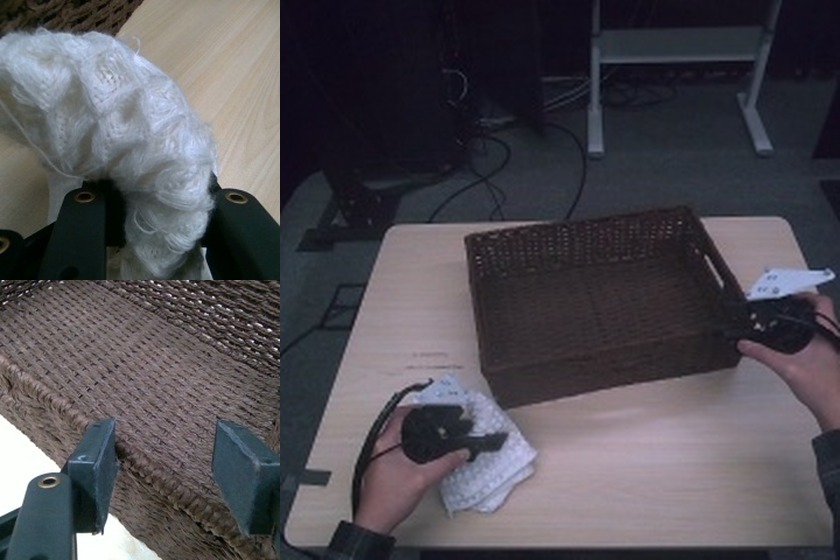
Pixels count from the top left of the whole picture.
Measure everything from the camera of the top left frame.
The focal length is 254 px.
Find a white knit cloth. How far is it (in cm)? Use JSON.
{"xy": [109, 128], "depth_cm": 6.7}
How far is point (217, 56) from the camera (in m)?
0.23
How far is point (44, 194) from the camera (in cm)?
14.1
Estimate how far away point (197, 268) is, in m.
0.07
